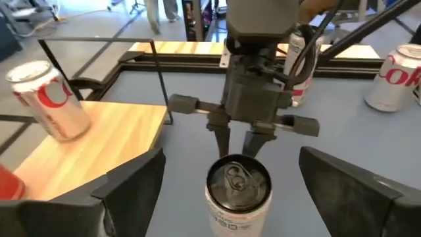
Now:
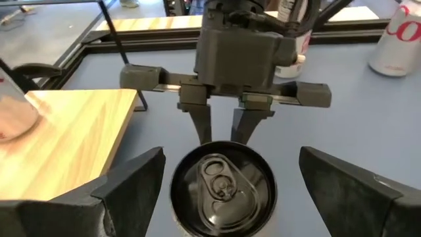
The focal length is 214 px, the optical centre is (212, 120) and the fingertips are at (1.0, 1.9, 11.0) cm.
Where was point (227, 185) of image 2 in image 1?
[241, 182]
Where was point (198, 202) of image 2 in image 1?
[223, 190]
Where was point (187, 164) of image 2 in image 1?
[216, 166]
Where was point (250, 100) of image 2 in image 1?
[259, 126]
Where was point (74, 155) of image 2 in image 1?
[118, 155]
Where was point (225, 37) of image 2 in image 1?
[246, 90]
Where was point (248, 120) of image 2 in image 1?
[257, 141]
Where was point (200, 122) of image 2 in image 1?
[221, 139]
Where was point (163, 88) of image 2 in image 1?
[195, 112]
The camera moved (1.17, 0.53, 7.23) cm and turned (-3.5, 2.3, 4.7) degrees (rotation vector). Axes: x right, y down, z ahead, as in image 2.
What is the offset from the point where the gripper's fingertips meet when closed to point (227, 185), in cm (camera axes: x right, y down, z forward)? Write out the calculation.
Same point in image 1: (241, 182)
Lens distortion: small, but there's too little parallax to triangulate reliably
Depth: about 10.7 cm
Right of the camera = (x - centre x) * depth / focal length = (227 - 212) * 10.7 / 214 = 0.8 cm
Down from the camera = (y - centre y) * depth / focal length = (185 - 120) * 10.7 / 214 = 3.2 cm
From the fingertips = (right, down, depth) - fingertips = (0.8, 3.2, 10.7) - (1.0, 1.9, 11.0) = (-0.2, 1.3, -0.3) cm
Between the fingers? maybe
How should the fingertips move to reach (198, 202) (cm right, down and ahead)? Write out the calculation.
Same point in image 1: (223, 190)
Lens distortion: small
Corrected for the turn = (223, 190) rotated by (3.5, -2.3, -4.7) degrees = (219, 175)
Disparity in y = 175 - 202 = -27 px
Pixels from centre = 175 - 120 = 55 px
Depth = (focal length * move down - pixels from centre * move ahead) / disparity = (214 * 0.53 - 55 * 7.23) / (-27) = (113.42 - 397.65) / (-27) = -284.23 / (-27) = 10.5 cm
Right of the camera = (x - centre x) * depth / focal length = (198 - 212) * 10.5 / 214 = -0.7 cm
Down from the camera = (y - centre y) * depth / focal length = (202 - 120) * 10.5 / 214 = 4.0 cm
From the fingertips = (right, down, depth) - fingertips = (-0.7, 4.0, 10.5) - (1.0, 1.9, 11.0) = (-1.7, 2.1, -0.5) cm
Between the fingers? no
